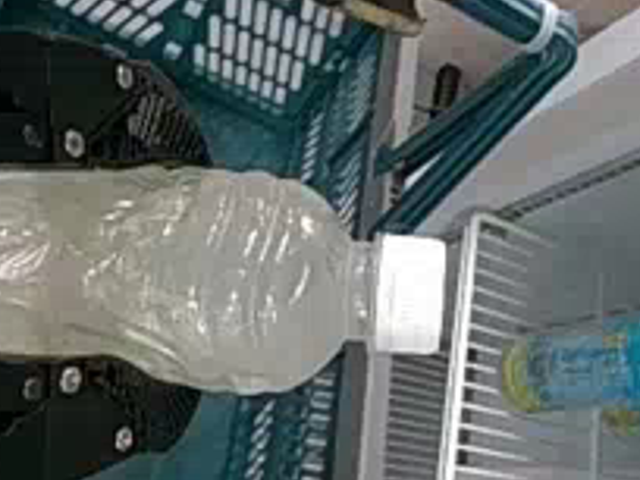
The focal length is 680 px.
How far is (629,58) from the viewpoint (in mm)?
394

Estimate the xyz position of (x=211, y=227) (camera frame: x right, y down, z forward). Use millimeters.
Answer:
(-23, -3, 153)

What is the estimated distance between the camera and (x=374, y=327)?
0.516ft

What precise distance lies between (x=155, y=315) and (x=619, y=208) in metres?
0.50

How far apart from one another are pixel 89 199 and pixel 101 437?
5.0cm

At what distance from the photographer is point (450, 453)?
20.70 inches

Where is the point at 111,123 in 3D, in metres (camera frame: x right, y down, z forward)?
(-0.043, -0.024, 0.152)

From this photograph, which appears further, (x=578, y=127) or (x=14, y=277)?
(x=578, y=127)

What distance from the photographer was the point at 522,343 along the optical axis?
0.55 m

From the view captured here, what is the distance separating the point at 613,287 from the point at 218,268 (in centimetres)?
62.8

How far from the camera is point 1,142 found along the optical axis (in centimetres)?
13.0

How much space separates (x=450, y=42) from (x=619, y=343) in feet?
3.81

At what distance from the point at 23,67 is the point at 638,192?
0.51 metres

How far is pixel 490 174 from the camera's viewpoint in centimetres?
55.1

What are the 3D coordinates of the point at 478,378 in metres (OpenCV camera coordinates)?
(0.151, 0.131, 0.628)

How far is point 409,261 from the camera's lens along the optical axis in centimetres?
16.1

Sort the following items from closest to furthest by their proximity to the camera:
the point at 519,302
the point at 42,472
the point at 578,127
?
the point at 42,472 → the point at 578,127 → the point at 519,302

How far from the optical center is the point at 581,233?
0.62 meters

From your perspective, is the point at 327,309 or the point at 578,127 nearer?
the point at 327,309

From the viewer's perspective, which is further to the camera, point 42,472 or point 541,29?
point 541,29

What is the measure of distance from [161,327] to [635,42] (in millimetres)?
358

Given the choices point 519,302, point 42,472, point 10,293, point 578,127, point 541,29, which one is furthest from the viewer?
point 519,302

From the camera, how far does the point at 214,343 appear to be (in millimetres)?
152
